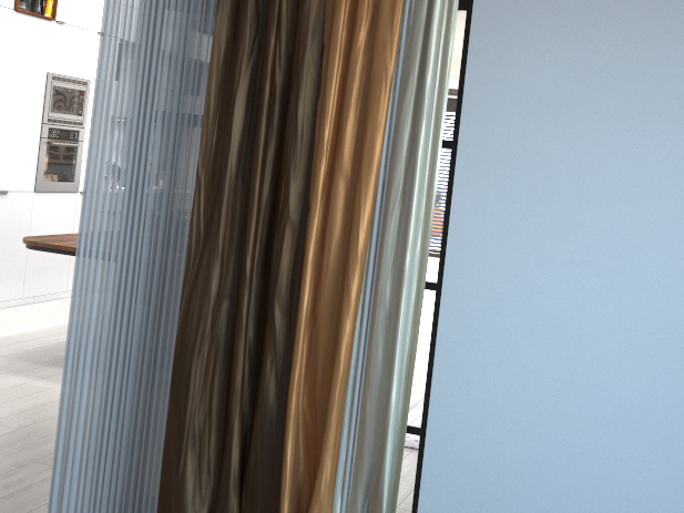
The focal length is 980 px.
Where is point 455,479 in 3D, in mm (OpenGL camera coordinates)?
(379, -738, -3326)

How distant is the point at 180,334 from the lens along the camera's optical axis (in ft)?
11.1

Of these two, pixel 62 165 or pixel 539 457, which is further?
pixel 62 165

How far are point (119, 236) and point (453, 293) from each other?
4.14 ft

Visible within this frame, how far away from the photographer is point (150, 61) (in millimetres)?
3590

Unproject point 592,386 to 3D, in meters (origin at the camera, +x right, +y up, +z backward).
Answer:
(0.80, -0.42, -3.15)

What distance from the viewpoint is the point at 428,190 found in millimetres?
3238

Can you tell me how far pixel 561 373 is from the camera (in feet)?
10.4

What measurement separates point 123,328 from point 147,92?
0.86m

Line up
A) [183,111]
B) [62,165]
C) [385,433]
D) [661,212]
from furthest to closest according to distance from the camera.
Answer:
[62,165] → [183,111] → [385,433] → [661,212]

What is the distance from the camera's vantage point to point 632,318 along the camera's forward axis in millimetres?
3091

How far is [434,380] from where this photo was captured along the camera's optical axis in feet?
10.9

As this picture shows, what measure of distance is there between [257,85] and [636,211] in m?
1.34

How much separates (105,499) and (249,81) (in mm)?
1599

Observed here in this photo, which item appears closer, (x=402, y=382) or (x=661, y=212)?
(x=661, y=212)

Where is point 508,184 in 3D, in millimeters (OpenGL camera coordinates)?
(547, 236, -3201)

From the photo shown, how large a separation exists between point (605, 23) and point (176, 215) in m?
1.63

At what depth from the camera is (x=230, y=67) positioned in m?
3.35

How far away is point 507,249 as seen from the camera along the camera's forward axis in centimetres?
322

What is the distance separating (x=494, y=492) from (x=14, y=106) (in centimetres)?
599

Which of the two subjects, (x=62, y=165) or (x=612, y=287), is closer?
(x=612, y=287)

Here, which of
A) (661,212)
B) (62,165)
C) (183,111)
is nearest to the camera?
(661,212)

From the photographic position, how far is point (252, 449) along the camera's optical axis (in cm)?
342
